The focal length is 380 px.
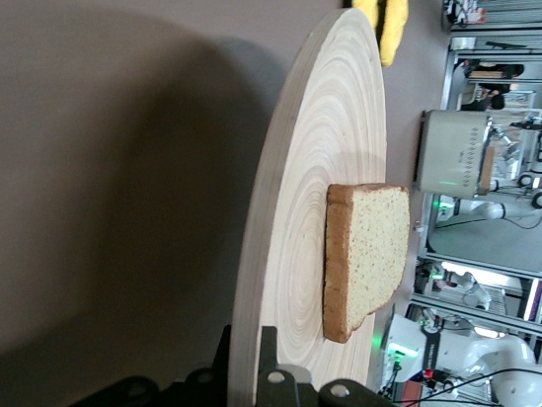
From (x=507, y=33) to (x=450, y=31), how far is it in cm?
19.6

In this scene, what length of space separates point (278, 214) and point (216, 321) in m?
0.168

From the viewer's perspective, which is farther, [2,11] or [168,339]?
[168,339]

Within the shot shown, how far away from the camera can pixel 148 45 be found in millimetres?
172

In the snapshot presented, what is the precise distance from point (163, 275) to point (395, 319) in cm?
107.4

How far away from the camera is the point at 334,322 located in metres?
0.251

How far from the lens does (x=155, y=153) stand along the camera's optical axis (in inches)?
7.32

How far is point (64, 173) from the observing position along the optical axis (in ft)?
0.475

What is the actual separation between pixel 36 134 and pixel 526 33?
170.8 cm

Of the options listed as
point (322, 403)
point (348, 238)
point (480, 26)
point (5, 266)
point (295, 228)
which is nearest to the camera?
point (322, 403)

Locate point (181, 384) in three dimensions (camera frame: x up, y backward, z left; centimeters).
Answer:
(-5.6, -11.7, 2.8)

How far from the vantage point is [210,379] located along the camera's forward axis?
4.61 inches

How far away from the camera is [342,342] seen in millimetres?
255

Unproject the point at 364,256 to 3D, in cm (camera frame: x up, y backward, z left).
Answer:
(-3.6, -26.1, -6.4)

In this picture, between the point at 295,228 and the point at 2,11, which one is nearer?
the point at 2,11

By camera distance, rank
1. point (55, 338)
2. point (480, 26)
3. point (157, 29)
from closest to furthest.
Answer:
point (55, 338), point (157, 29), point (480, 26)

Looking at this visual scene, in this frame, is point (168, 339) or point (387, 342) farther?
point (387, 342)

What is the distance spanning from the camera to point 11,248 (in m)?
0.131

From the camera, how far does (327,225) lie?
24.6 centimetres

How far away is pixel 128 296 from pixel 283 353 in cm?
8.2

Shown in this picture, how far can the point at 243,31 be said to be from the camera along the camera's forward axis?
236mm

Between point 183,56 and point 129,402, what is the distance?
0.156 meters

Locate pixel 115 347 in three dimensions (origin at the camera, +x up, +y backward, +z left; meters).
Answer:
(-0.068, -0.181, 0.074)
